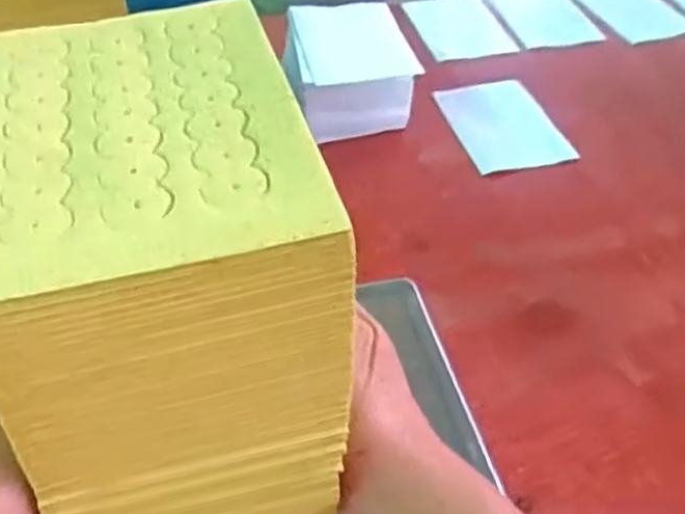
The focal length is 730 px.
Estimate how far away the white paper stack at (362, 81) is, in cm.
77.7
